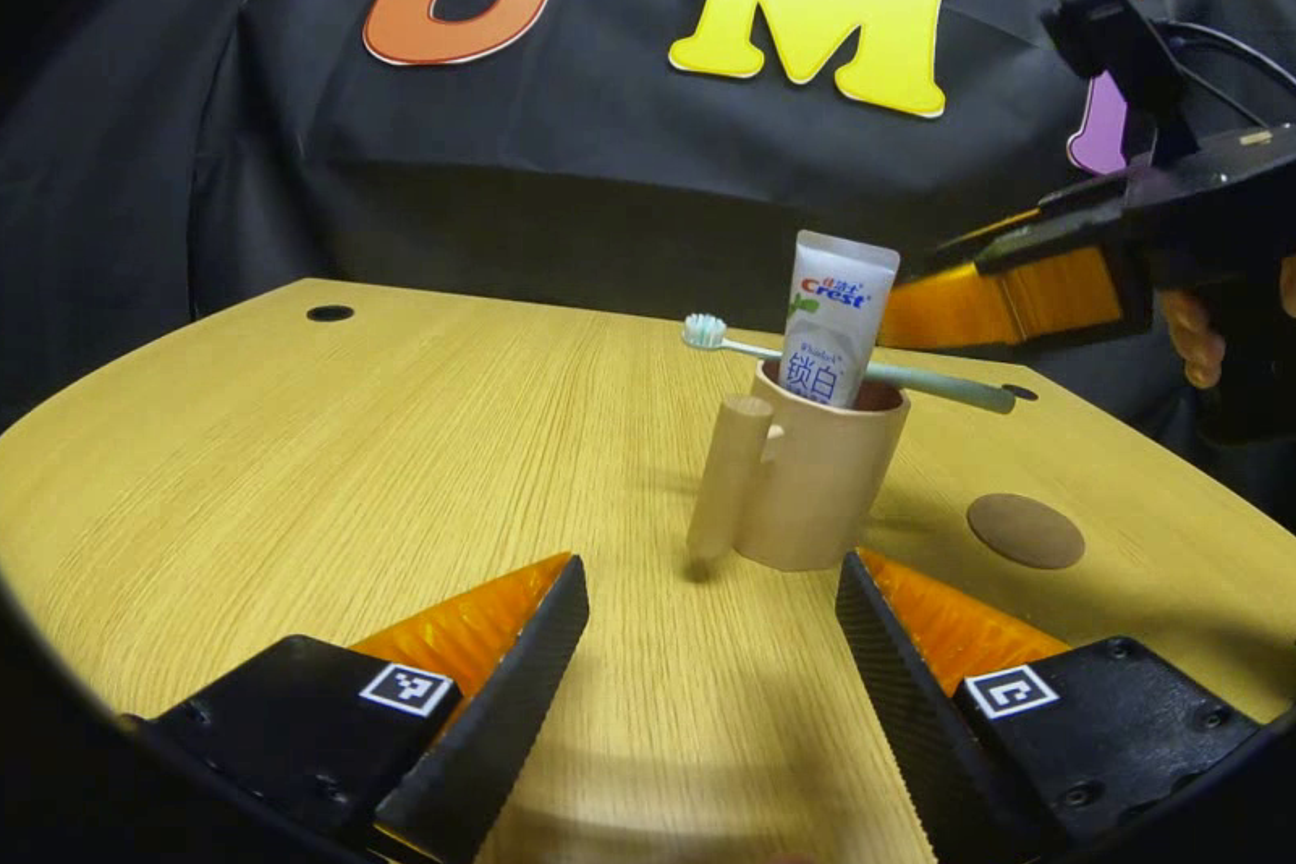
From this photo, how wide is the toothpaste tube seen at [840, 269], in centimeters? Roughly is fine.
Somewhere near 3 cm.
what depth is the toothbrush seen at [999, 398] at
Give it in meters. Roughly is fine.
Somewhere near 0.19 m.
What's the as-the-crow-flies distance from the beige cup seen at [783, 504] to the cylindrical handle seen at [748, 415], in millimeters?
Around 59 mm.
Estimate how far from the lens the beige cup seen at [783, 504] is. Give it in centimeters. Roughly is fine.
About 20 cm.
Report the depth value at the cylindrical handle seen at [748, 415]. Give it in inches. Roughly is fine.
Its depth is about 7 in.
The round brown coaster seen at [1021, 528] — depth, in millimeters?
Somewhere near 270 mm.
